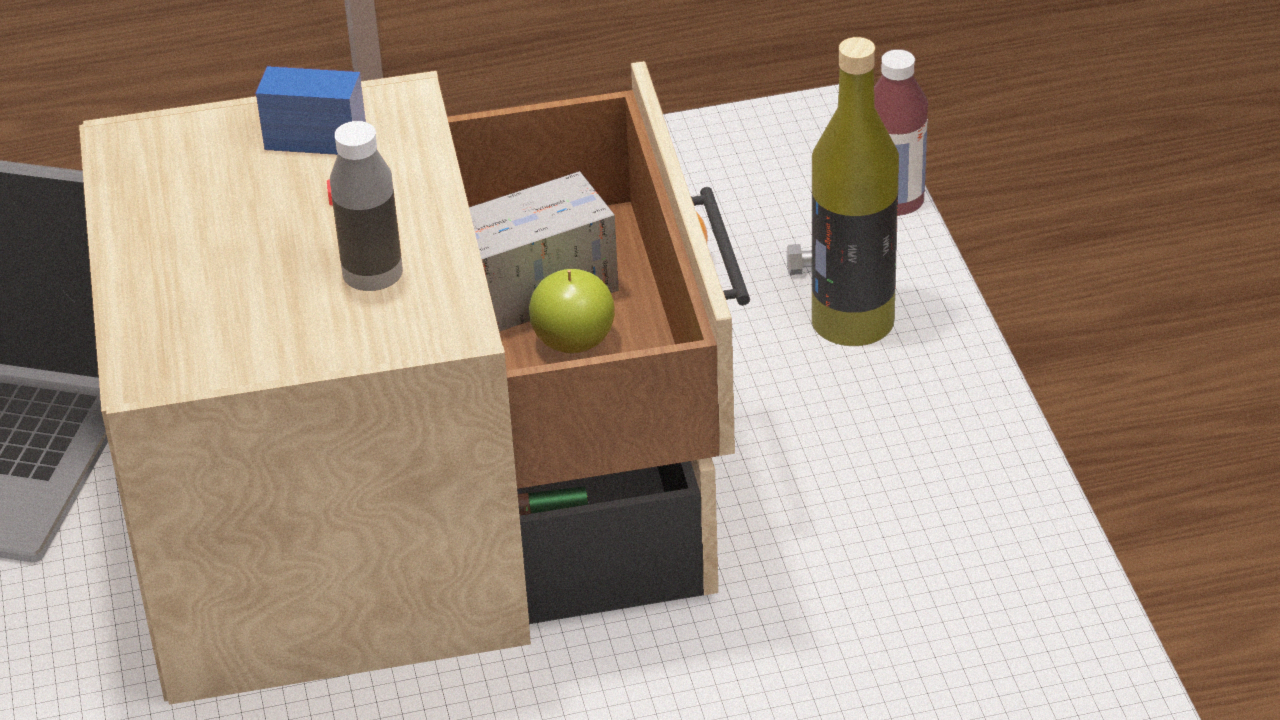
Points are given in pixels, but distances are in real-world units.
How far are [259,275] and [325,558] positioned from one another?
0.225 metres

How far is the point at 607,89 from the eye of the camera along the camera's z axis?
440.7 cm

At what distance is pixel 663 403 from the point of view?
2.217 m

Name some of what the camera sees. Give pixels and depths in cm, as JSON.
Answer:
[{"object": "box", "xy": [543, 241], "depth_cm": 234.5}, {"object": "bottle", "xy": [854, 211], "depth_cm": 250.1}]

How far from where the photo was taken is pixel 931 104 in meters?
4.347

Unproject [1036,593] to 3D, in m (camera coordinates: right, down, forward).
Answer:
(0.325, 0.191, 2.362)

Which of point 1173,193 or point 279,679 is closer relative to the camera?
point 279,679

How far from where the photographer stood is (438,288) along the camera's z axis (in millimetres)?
2194

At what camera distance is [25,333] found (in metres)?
2.585

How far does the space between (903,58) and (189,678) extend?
2.896 ft

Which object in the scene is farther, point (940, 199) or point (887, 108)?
point (940, 199)

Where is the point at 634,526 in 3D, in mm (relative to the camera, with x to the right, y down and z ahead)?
(-4, 133, 2297)

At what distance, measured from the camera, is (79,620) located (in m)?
2.380

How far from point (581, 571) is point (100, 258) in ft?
1.491

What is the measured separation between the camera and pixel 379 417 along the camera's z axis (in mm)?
2152

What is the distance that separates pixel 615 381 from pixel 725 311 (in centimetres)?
10.0

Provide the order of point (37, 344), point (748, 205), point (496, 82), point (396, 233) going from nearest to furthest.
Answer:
1. point (396, 233)
2. point (37, 344)
3. point (748, 205)
4. point (496, 82)

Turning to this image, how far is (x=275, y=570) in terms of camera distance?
7.325 feet
